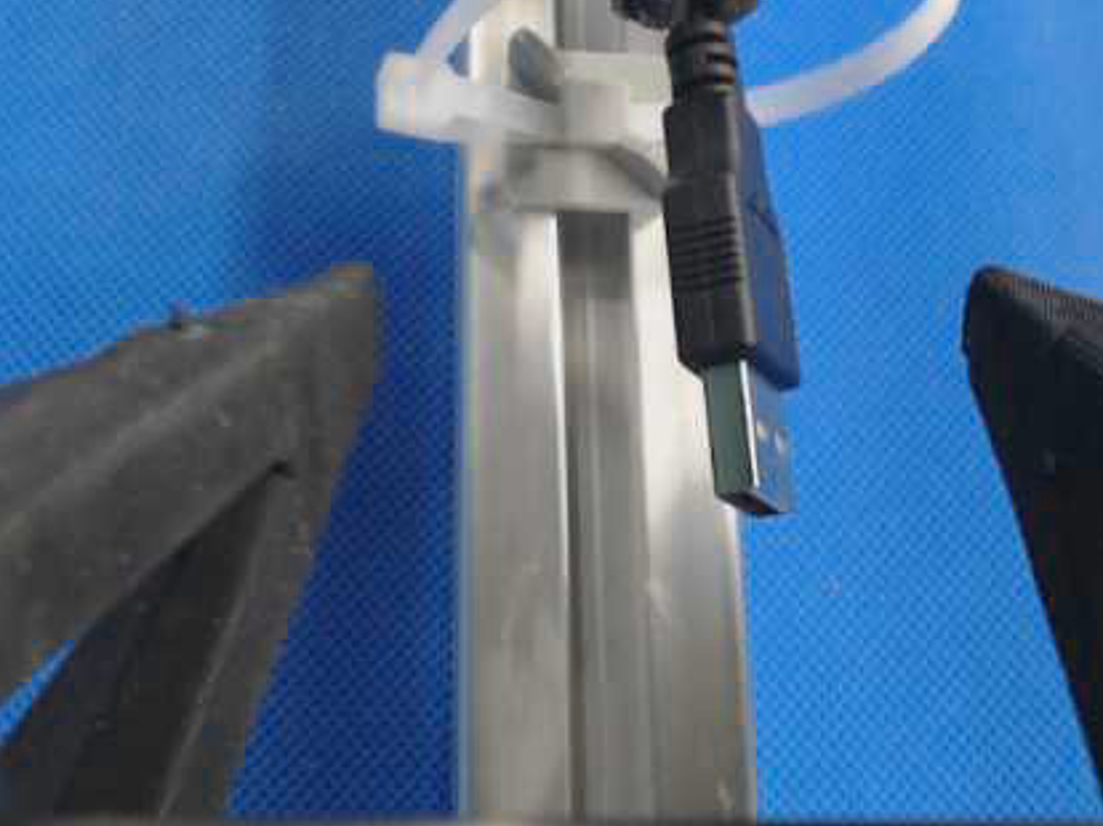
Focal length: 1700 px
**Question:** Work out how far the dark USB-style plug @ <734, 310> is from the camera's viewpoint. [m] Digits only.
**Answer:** 0.145

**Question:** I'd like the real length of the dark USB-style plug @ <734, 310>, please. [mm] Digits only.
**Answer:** 47

